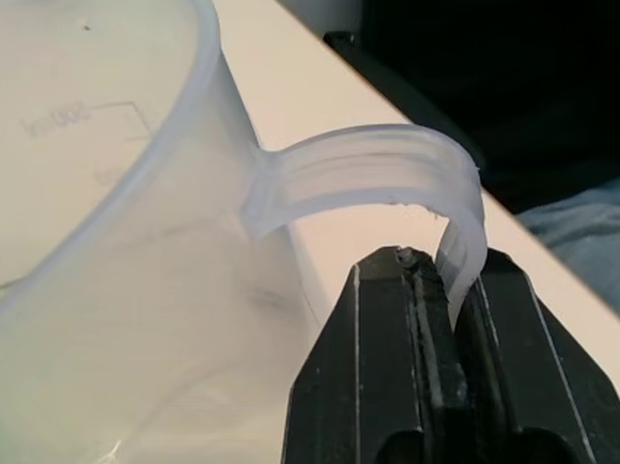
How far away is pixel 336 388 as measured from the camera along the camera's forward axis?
0.195ft

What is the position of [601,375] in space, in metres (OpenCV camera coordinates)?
(0.033, 0.016, 0.060)

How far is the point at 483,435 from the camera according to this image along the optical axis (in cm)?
5.8

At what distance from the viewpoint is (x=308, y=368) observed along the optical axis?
0.06 m

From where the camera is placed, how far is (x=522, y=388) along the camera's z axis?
0.187 feet

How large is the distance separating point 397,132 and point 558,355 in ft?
0.13

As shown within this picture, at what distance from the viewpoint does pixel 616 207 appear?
1.656ft

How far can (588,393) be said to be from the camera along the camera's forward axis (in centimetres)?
5.8

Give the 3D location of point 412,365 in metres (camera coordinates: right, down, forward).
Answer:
(0.011, 0.015, 0.061)

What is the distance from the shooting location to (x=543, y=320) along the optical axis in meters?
0.07

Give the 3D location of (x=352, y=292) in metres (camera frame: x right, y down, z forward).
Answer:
(0.005, 0.008, 0.071)

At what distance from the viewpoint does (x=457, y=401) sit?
0.06 m

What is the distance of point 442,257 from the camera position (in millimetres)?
76

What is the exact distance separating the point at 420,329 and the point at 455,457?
0.59 inches

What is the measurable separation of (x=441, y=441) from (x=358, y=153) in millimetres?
42
